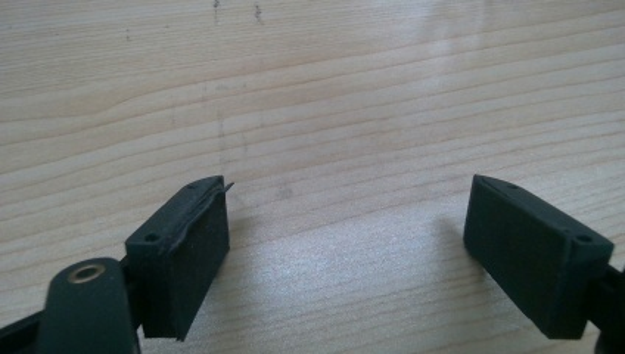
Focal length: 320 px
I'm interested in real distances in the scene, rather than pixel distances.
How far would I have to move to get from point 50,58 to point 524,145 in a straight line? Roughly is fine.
Approximately 21 cm.
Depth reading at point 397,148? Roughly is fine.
I'd say 13 cm.
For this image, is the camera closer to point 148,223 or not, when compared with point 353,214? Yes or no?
yes
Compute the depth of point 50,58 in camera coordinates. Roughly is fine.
Point 50,58 sits about 15 cm away.
